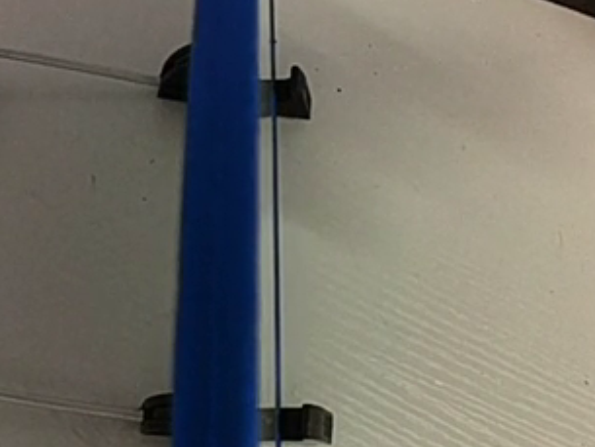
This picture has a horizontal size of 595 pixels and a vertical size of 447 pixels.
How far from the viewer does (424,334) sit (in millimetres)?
301

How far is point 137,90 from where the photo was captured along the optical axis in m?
0.310

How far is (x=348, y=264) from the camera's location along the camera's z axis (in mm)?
304

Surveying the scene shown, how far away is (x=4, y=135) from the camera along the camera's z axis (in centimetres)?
27.9

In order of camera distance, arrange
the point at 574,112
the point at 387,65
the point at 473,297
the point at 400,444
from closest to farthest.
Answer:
the point at 400,444 → the point at 473,297 → the point at 387,65 → the point at 574,112

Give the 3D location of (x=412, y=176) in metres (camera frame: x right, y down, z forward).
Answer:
(0.059, -0.024, 0.339)

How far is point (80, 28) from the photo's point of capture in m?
0.317

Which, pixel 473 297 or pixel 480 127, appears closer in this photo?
pixel 473 297

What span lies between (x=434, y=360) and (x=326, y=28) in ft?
0.630

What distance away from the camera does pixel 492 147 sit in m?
0.366

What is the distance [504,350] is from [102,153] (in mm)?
212

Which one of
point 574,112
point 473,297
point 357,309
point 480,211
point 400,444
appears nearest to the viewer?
point 400,444

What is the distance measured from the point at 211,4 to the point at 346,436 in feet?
0.785

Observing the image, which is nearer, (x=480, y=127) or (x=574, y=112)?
(x=480, y=127)

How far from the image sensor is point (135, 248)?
0.905 ft

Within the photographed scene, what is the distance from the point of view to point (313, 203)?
31.3 cm

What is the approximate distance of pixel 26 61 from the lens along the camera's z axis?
298 mm

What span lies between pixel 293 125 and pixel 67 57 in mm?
118

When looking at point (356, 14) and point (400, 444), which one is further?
point (356, 14)

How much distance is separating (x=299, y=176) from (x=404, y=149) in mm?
65

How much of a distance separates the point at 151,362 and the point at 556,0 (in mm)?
196

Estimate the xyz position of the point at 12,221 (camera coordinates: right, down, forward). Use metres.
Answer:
(-0.120, -0.001, 0.263)

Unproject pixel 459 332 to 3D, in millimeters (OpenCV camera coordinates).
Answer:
(77, 51, 307)
